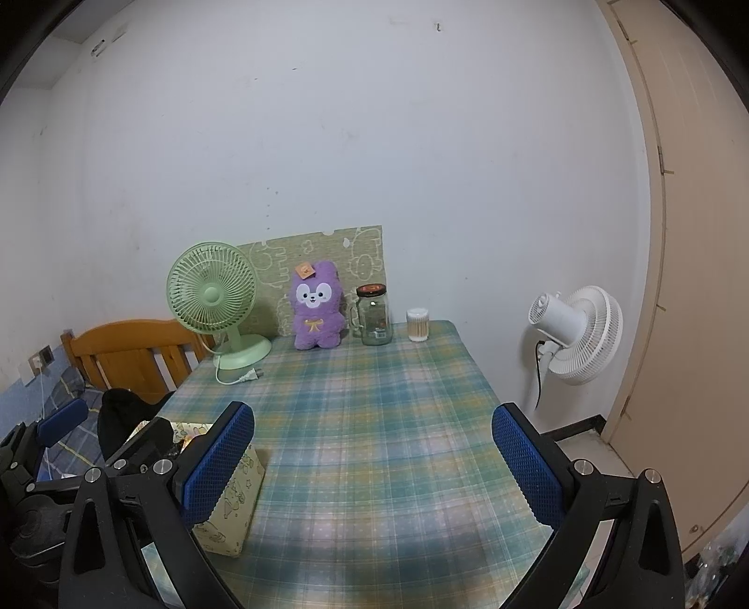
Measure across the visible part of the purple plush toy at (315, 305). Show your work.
Actual size ≈ 12.4 cm
Edge pixels: (292, 307), (340, 303)
Apparent size = sqrt((340 - 292)^2 + (307 - 303)^2) = 48 px
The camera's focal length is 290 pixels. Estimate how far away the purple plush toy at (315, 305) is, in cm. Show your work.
Distance from the camera = focal length * actual size / apparent size = 290 * 12.4 / 48 = 74.9 cm
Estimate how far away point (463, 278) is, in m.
0.781
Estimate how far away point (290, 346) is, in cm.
75.4
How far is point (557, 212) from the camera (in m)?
0.702
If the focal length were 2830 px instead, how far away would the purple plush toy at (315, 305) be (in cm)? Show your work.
Distance from the camera = focal length * actual size / apparent size = 2830 * 12.4 / 48 = 731.1 cm
